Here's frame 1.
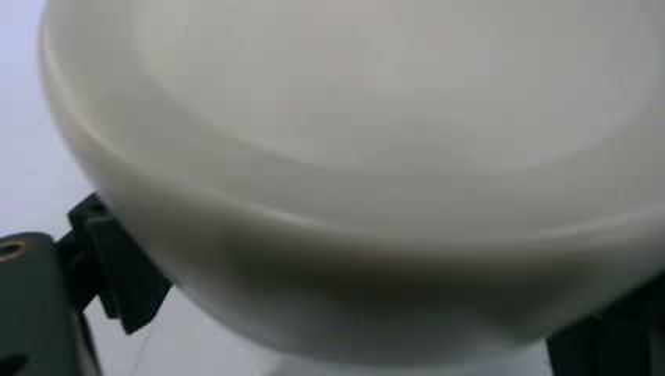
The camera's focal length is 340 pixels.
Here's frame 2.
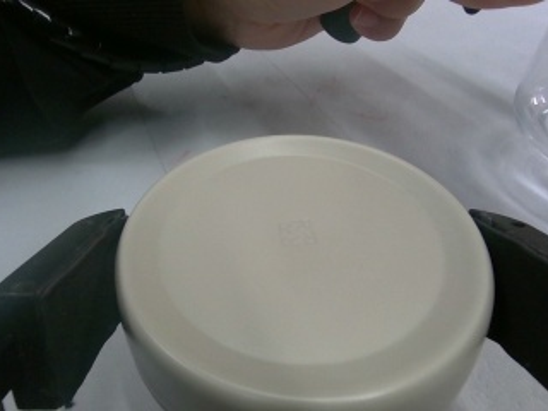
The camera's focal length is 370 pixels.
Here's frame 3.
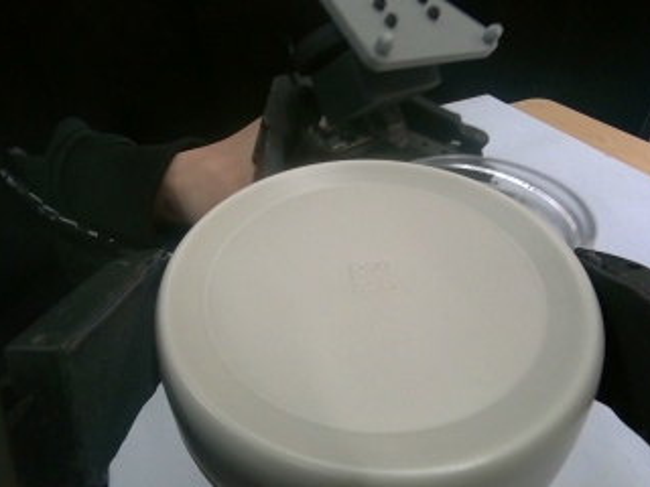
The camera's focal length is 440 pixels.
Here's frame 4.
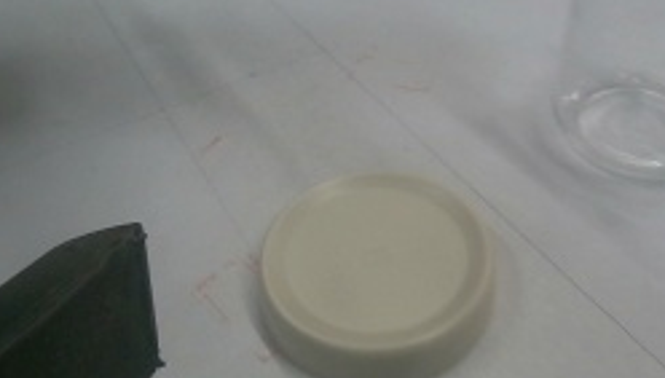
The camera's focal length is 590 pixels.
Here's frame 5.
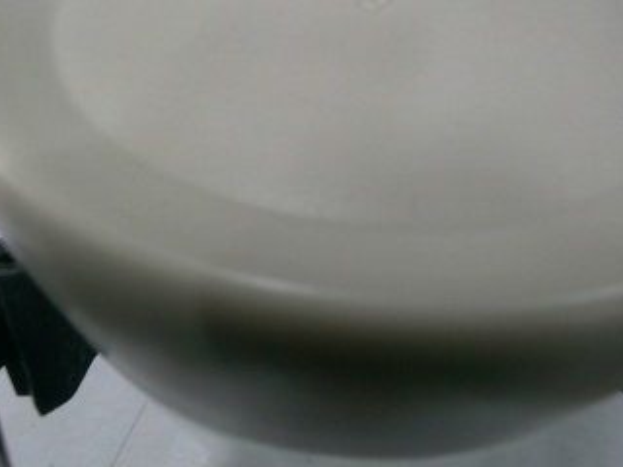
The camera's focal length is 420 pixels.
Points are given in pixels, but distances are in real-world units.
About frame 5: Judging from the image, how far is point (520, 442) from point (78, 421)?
0.179 m.

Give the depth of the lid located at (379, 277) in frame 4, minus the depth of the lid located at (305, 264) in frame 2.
0.128 m.

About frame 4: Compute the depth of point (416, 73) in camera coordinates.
0.310 m.

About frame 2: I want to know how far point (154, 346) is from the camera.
0.061 m.

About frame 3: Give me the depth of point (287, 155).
0.175 m.

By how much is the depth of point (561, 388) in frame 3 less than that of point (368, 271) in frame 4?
0.138 m.

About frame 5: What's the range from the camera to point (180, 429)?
0.166 m.

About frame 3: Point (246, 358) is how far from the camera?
0.070 m.

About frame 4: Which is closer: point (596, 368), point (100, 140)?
Point (596, 368).

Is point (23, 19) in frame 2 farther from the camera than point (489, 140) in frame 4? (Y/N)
N.

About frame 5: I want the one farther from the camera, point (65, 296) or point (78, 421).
Point (78, 421).

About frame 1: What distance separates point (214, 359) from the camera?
0.160 m.

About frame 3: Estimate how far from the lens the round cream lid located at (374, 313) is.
0.075 m.

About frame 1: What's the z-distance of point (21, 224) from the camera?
0.187 m.

